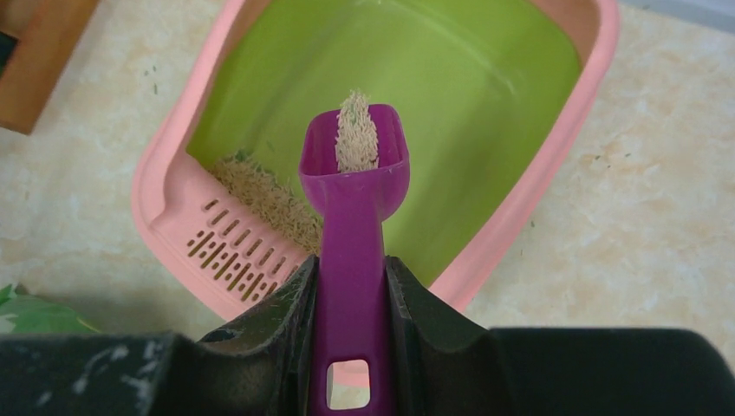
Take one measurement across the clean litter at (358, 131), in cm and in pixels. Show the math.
Physical size ≈ 2.1 cm
Opposite edges: (338, 131), (376, 131)
Apparent size = 376 − 338 = 38 px
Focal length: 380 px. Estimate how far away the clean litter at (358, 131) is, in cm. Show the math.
Depth = focal length × physical size / apparent size = 380 × 2.1 / 38 = 21.0 cm
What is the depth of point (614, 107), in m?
0.387
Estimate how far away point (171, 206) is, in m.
0.282
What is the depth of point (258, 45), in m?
0.339
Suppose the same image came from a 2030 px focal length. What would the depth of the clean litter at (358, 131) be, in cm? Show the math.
Depth = focal length × physical size / apparent size = 2030 × 2.1 / 38 = 112.2 cm
